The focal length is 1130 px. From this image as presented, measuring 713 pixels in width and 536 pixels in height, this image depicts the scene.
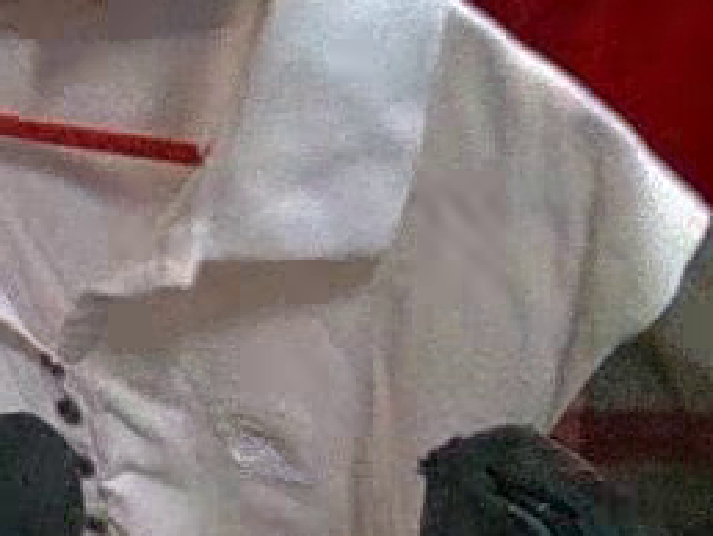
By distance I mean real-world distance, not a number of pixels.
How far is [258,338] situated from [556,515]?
0.243m

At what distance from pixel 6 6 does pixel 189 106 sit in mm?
58

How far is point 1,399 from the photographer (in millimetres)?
356

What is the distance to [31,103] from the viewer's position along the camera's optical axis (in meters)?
0.318

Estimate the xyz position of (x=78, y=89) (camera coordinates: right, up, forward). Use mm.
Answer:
(-77, 50, 311)

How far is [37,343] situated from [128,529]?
0.070m

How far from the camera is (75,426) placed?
35.4cm

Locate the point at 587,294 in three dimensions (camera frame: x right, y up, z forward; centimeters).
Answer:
(5.4, -0.7, 28.1)

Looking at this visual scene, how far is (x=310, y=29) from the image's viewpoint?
261 millimetres

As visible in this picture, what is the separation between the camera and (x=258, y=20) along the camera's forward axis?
11.37 inches

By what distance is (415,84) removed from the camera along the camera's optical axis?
0.879 ft

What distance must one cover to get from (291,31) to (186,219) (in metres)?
0.060

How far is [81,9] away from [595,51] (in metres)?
0.166

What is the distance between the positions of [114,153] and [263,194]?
0.058 meters

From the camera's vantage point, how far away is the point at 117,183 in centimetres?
32.1

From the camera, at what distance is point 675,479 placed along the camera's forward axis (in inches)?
12.24

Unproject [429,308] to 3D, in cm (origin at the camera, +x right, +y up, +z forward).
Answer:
(1.8, -1.1, 30.1)

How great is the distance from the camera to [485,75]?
0.269m
